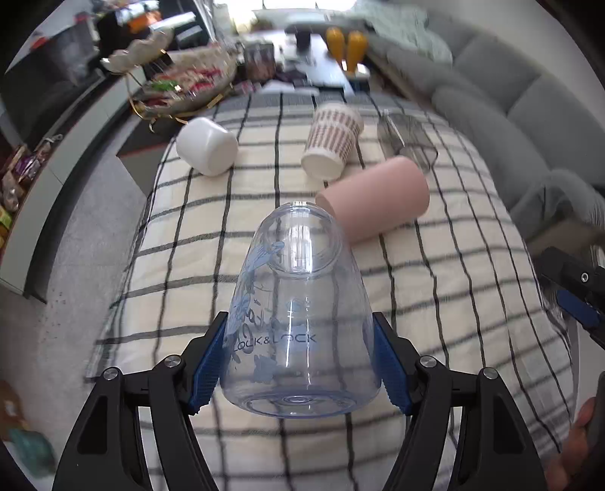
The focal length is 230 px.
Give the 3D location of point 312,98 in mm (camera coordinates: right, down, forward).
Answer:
(24, -305, 373)

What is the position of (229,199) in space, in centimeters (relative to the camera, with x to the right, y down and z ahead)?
(-8.4, -6.8, 26.5)

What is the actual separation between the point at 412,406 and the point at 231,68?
69.0 centimetres

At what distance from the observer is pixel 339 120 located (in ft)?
0.809

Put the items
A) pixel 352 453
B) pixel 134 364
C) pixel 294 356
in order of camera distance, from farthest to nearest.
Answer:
pixel 134 364, pixel 352 453, pixel 294 356

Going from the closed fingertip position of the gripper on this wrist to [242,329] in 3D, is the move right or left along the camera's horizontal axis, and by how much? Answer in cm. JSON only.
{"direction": "left", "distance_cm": 2.2}

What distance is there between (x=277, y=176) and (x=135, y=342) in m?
0.259

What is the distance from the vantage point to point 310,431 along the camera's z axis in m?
0.164

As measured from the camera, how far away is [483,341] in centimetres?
19.5

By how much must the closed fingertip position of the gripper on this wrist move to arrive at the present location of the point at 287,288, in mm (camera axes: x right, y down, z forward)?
(-4, -22, -36)

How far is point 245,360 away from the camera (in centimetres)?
7.9

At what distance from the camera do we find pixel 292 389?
0.230 feet

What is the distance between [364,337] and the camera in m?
0.089

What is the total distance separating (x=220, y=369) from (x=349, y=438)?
161 mm

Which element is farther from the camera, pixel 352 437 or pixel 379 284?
pixel 379 284

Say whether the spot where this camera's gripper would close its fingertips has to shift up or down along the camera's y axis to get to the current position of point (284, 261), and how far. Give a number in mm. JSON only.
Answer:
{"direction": "up", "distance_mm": 32}

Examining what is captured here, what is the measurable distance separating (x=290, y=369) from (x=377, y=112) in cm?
44.8

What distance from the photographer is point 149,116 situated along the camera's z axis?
1.402 feet

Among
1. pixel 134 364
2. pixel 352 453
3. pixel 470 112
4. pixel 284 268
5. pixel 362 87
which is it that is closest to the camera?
pixel 284 268

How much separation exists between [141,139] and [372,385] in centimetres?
71.5

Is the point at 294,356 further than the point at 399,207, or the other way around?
the point at 399,207

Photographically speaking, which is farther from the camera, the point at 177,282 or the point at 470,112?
the point at 470,112

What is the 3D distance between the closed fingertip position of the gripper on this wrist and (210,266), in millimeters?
137

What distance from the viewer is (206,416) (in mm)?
165

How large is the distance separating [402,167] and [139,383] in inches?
10.01

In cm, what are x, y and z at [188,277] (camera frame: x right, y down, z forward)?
(-11.6, 2.1, 22.4)

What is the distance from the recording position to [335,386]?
72 mm
